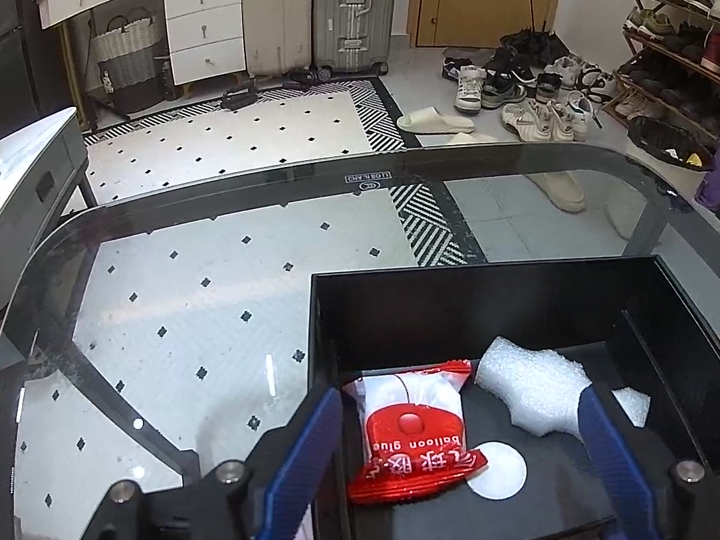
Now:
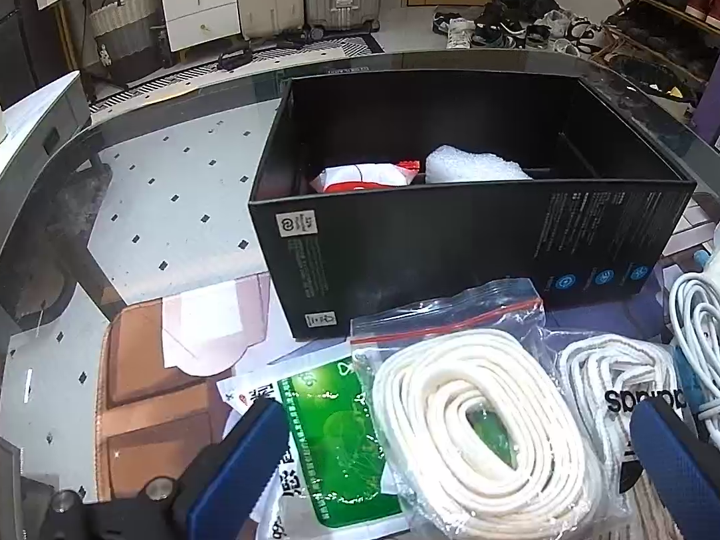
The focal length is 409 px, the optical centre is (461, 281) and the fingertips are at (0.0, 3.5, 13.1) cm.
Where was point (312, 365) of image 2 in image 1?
out of view
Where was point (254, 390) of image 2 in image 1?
out of view
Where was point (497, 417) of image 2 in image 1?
out of view
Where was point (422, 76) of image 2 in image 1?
[472, 270]
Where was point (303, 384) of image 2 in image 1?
out of view
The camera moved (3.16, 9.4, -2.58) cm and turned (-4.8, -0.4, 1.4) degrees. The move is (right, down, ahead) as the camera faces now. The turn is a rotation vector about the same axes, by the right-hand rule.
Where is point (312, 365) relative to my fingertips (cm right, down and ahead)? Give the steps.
Match in image 1: out of view, so can't triangulate
Depth by eye ≈ 15.6 cm
Right of the camera ≈ -6.1 cm
Down from the camera ≈ 3.4 cm
Offset = (right, down, depth) - fingertips = (-6.1, 3.4, 15.6) - (0.0, 3.5, 13.1) = (-6.1, -0.1, 2.5) cm
Between the fingers? no
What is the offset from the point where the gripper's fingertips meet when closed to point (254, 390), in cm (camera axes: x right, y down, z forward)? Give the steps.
Match in image 1: out of view, so can't triangulate
Depth by eye ≈ 14.2 cm
Right of the camera ≈ -8.2 cm
Down from the camera ≈ 4.3 cm
Offset = (right, down, depth) - fingertips = (-8.2, 4.3, 14.2) - (0.0, 3.5, 13.1) = (-8.2, 0.8, 1.1) cm
Between the fingers? no
